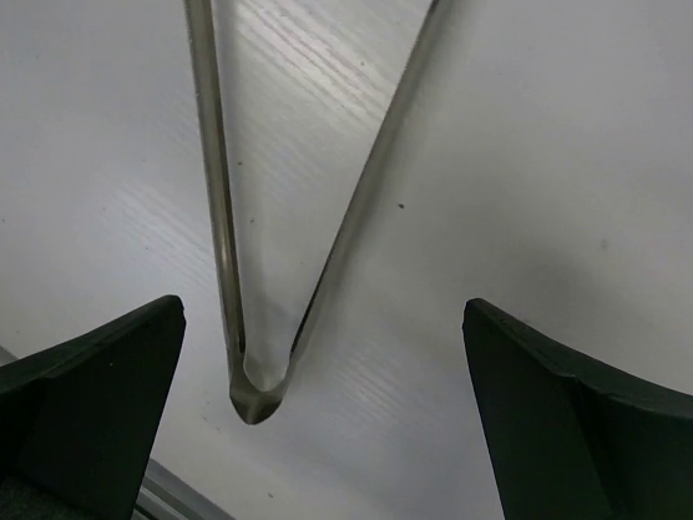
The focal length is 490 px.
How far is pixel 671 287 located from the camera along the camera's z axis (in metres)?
0.184

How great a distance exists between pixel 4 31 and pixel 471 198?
19.1 centimetres

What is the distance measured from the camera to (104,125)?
188 millimetres

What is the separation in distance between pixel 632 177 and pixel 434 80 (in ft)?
0.262

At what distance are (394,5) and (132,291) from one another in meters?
0.152

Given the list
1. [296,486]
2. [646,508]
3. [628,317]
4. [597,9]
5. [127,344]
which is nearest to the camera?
[646,508]

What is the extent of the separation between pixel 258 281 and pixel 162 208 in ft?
0.158

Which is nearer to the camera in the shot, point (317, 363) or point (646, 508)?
point (646, 508)

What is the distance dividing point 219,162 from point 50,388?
0.119m

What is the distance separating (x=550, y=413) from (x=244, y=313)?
5.37 inches

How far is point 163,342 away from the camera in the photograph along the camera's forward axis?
135 millimetres

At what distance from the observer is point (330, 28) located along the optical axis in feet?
0.569

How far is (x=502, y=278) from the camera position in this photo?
188 mm

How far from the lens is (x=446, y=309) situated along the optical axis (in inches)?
7.61

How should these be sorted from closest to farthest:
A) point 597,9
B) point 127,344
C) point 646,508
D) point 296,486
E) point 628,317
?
point 646,508, point 127,344, point 597,9, point 628,317, point 296,486

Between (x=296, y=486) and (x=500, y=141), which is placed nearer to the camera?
(x=500, y=141)

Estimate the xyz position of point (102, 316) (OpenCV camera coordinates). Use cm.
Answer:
(-10.4, 2.4, 20.7)

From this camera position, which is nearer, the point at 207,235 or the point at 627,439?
the point at 627,439

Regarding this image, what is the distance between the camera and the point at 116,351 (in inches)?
4.20

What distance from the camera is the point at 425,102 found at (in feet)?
0.579

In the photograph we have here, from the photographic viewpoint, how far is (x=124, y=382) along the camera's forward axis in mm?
111

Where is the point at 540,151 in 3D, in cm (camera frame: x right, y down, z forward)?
(7.0, -3.9, 17.7)

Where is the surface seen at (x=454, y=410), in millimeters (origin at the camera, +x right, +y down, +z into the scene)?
(44, 62, 202)
